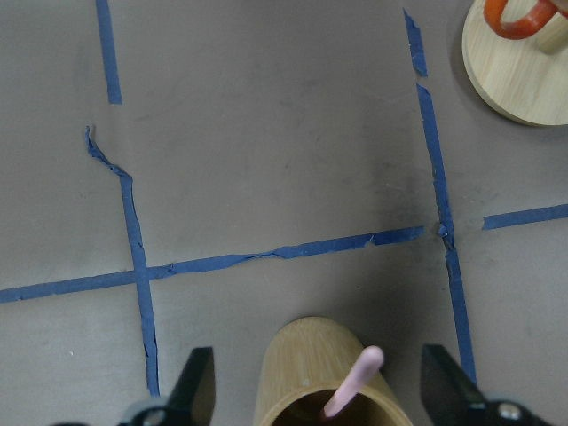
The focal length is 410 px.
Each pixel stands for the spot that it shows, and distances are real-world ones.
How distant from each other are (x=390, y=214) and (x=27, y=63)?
30.4 cm

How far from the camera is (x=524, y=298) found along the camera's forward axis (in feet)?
1.014

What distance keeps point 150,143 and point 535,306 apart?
1.044ft

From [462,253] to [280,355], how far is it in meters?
0.160

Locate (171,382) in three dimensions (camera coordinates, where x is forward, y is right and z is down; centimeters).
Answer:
(31.1, -8.9, 13.1)

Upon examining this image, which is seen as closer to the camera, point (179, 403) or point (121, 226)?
point (179, 403)

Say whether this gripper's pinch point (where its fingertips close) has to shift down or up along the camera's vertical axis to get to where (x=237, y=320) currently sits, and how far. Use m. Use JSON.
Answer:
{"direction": "down", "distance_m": 0.024}

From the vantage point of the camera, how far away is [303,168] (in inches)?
12.34

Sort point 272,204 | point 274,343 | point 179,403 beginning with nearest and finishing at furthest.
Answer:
point 179,403 < point 274,343 < point 272,204

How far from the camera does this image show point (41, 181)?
0.316 meters

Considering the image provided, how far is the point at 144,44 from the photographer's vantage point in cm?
31.7

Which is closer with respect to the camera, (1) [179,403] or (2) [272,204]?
(1) [179,403]

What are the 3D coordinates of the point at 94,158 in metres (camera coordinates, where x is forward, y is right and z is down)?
(0.316, -0.150, -0.040)

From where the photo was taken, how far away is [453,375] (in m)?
0.125

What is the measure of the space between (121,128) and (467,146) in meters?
0.265

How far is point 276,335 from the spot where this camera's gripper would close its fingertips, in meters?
0.151

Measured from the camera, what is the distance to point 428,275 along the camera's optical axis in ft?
1.018

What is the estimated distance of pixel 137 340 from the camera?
1.025 feet

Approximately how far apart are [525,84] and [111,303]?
0.351m

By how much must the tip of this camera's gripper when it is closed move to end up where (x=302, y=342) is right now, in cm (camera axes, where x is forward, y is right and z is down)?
(9.2, -0.3, 2.1)

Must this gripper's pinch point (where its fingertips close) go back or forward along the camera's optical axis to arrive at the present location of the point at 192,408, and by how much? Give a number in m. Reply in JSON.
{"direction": "back", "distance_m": 0.047}

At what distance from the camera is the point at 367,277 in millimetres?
311

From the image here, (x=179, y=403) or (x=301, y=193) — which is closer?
(x=179, y=403)

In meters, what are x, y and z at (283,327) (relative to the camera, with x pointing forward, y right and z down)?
(0.311, -0.004, 0.089)

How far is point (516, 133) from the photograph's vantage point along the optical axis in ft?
1.022

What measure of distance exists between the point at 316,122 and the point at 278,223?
0.271ft

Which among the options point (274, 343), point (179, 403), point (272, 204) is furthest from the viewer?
point (272, 204)
